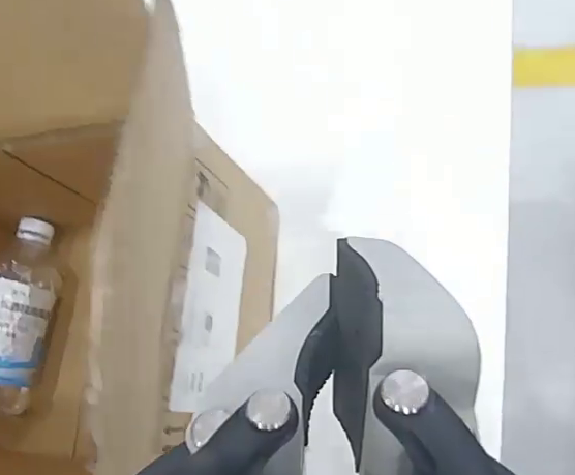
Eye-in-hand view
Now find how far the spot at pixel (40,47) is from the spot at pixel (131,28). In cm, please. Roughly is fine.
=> 7
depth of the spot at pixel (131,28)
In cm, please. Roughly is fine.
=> 29
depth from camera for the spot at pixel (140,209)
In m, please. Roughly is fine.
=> 0.22
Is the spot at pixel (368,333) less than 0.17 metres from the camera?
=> yes
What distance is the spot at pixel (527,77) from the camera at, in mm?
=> 1060
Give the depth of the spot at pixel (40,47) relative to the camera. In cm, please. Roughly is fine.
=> 32
